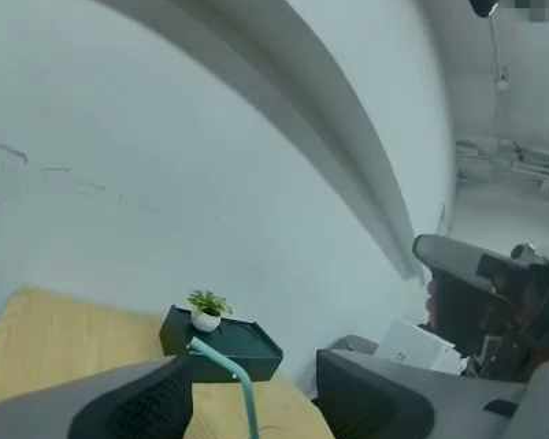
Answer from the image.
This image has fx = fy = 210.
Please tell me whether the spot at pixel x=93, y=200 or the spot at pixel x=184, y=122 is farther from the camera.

spot at pixel x=184, y=122

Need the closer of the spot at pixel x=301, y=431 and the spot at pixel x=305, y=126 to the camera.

spot at pixel x=301, y=431

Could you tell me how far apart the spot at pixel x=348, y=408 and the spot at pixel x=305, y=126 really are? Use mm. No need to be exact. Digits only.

680

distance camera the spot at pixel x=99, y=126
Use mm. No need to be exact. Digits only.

304

